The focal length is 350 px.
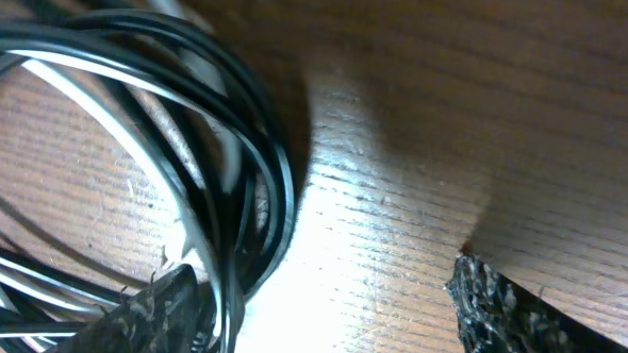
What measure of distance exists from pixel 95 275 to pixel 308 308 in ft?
0.237

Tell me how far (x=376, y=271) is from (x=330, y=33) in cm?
6.5

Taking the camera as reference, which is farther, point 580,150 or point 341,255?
point 341,255

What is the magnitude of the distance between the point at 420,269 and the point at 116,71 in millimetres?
90

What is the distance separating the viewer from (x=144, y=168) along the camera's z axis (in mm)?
89

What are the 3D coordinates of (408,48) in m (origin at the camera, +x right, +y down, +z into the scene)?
(0.019, -0.026, 0.069)

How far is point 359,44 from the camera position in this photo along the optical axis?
0.228 feet

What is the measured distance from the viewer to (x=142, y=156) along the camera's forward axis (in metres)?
0.086

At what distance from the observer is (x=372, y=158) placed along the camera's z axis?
3.22 inches

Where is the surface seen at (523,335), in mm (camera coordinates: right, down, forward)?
(38, 29, 62)

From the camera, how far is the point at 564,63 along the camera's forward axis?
6.6cm

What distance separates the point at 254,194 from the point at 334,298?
0.141ft

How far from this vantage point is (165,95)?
7.5cm

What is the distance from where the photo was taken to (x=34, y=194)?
0.334ft

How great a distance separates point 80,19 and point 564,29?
0.096 m

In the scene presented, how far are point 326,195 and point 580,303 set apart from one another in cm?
7.9

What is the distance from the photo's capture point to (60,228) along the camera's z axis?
0.352 ft

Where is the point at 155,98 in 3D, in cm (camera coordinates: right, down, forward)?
(-3.7, -1.8, 8.0)

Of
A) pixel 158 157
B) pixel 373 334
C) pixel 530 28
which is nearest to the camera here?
pixel 530 28

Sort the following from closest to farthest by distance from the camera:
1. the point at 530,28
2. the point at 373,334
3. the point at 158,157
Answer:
the point at 530,28 < the point at 158,157 < the point at 373,334

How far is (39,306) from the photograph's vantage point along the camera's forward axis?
0.122m

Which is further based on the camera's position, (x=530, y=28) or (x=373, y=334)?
(x=373, y=334)
